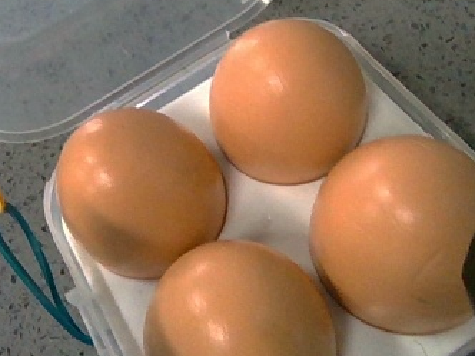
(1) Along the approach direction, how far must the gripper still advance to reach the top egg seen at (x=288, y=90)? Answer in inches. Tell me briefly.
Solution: The axial distance from the jaws to the top egg seen at (x=288, y=90) is 1.8in.
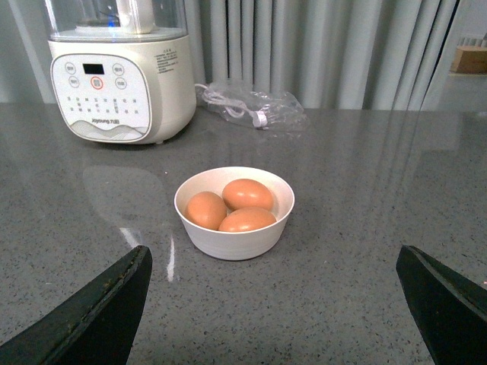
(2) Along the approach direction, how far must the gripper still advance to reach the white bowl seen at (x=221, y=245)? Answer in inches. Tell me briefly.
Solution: The axial distance from the jaws to the white bowl seen at (x=221, y=245) is 5.1in.
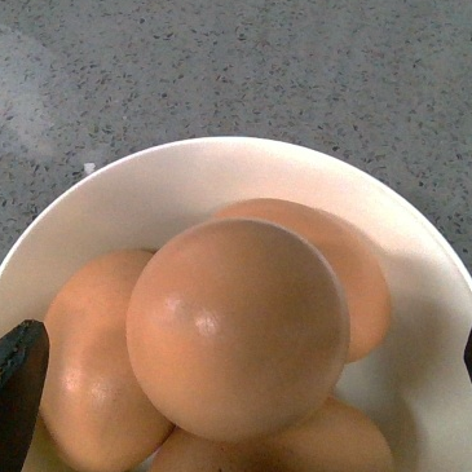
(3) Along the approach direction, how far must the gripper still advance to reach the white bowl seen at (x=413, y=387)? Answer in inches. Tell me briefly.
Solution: The axial distance from the jaws to the white bowl seen at (x=413, y=387) is 0.6in.
